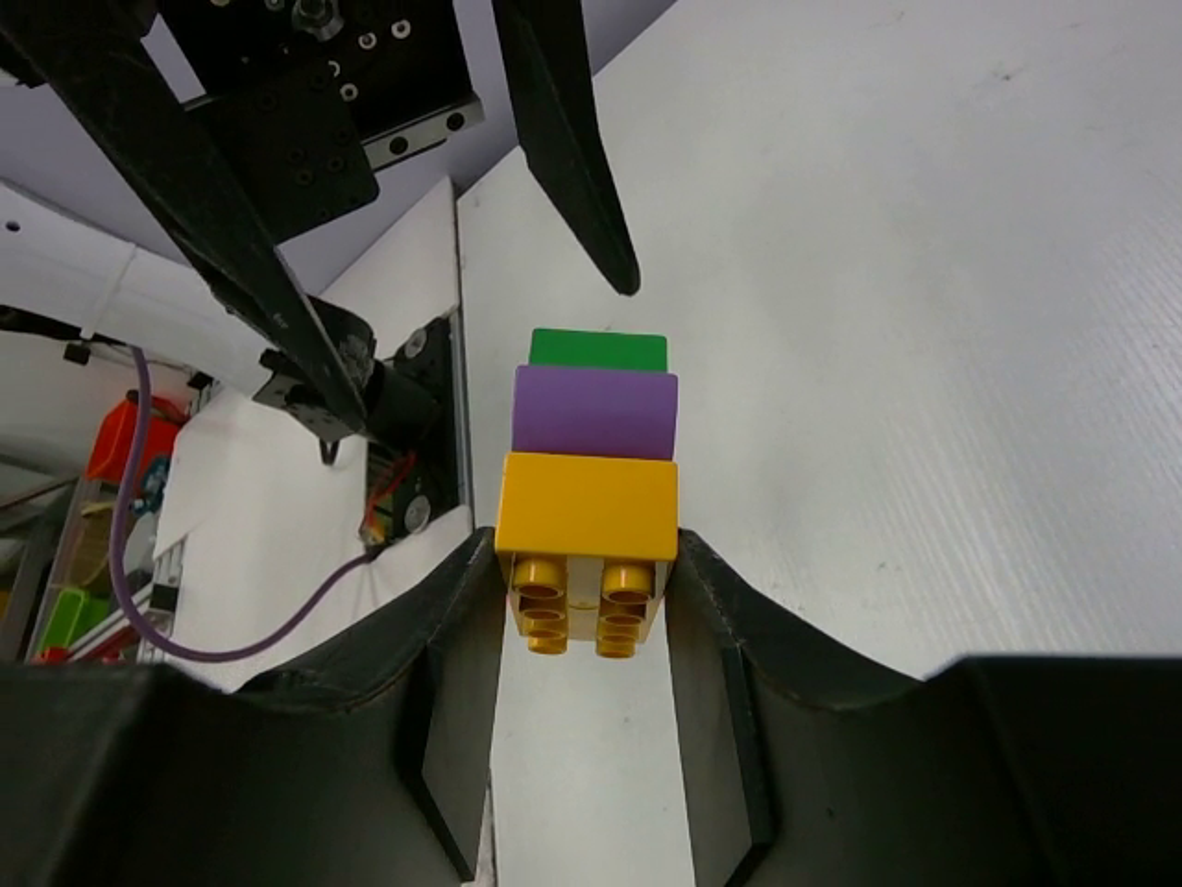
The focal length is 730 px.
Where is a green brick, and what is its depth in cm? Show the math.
Pixel: (556, 346)
Edges: (533, 346), (666, 354)
Size in pixels = sqrt((666 - 533)^2 + (354 - 346)^2) = 133 px
Real size ≈ 3.0 cm
Depth = focal length * real size / size in pixels = 730 * 3.0 / 133 = 16.5 cm
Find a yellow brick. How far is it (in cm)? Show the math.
Pixel: (577, 507)
Edges: (501, 501), (676, 512)
Size in pixels = sqrt((676 - 501)^2 + (512 - 501)^2) = 175 px
Real size ≈ 3.1 cm
Depth = focal length * real size / size in pixels = 730 * 3.1 / 175 = 12.9 cm
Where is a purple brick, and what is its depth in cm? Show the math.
Pixel: (573, 411)
Edges: (513, 407), (675, 417)
Size in pixels = sqrt((675 - 513)^2 + (417 - 407)^2) = 162 px
Real size ≈ 3.2 cm
Depth = focal length * real size / size in pixels = 730 * 3.2 / 162 = 14.4 cm
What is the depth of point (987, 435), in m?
0.318
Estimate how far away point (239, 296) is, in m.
0.210
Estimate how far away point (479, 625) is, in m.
0.112
